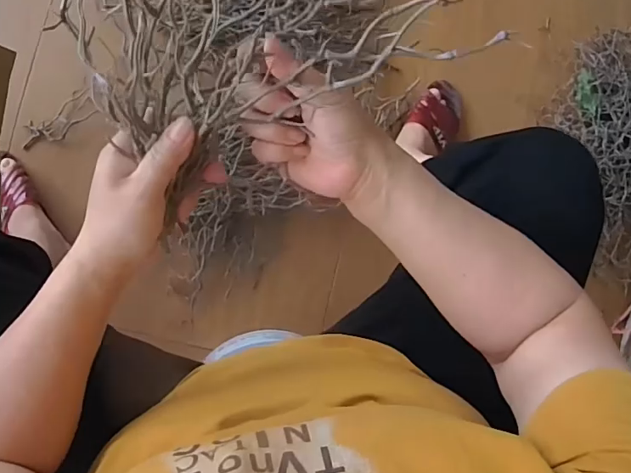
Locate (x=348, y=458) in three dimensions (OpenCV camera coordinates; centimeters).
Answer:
(2.3, 13.2, 29.0)

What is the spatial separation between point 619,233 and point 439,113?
474 millimetres

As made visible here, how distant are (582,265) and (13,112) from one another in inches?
34.13

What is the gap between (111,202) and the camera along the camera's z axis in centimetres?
33.1

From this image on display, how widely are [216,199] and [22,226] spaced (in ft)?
1.034

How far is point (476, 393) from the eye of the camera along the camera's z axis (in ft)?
1.457

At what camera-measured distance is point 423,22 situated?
90.1 cm

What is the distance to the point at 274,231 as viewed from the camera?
33.45 inches

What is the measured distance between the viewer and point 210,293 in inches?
33.01

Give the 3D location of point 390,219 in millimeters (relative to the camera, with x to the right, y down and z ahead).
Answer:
(55, -12, 383)

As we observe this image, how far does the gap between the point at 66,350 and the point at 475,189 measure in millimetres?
389

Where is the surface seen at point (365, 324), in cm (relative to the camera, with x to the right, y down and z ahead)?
(5.5, 9.5, 56.1)

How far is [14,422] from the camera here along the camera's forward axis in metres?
0.312

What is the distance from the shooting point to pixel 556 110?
0.927 metres

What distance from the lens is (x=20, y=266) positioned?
409 millimetres

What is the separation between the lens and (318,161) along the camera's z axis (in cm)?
37.4
